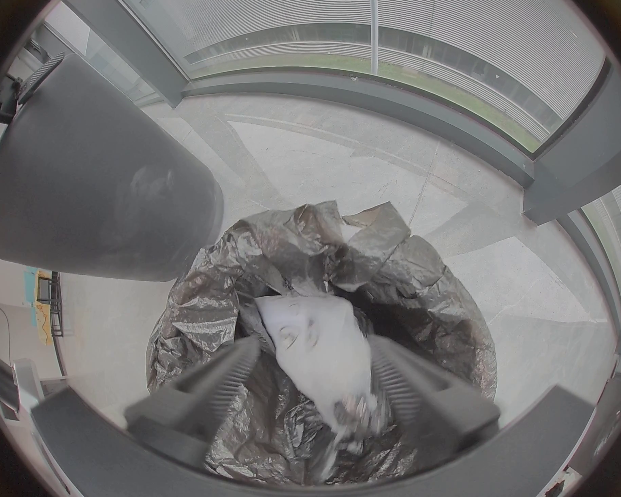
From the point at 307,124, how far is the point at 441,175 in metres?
0.29

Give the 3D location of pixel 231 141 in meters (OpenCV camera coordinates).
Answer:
(-0.204, -0.275, 0.389)

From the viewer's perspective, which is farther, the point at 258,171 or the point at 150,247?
the point at 258,171

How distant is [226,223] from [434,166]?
422mm

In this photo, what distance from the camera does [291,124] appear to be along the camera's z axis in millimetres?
352

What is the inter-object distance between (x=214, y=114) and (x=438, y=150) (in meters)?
0.63

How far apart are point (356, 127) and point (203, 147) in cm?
41.8

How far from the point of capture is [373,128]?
0.30 metres

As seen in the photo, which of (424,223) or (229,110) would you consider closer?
(424,223)

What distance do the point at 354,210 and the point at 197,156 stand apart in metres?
0.46

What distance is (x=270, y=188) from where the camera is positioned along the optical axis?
0.33 metres

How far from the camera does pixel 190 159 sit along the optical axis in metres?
0.27

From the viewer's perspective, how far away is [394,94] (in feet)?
0.87

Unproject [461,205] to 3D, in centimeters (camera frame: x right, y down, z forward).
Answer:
(25.8, -7.4, 24.2)

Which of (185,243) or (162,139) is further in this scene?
(185,243)

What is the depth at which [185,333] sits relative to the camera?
95 mm

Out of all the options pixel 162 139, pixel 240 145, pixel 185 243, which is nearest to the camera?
pixel 162 139

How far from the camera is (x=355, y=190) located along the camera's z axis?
0.29m

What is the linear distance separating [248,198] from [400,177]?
29.2 centimetres

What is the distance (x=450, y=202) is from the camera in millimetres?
248

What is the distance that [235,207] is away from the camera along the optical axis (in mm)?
347

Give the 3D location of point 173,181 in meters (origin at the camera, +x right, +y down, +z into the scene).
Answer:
(-0.214, -0.105, 0.223)

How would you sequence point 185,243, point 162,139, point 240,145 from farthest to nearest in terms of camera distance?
point 240,145
point 185,243
point 162,139
